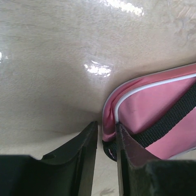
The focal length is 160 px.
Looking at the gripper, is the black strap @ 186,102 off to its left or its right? right
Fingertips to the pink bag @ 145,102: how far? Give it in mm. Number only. 42
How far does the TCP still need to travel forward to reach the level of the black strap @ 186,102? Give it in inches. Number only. 0.5
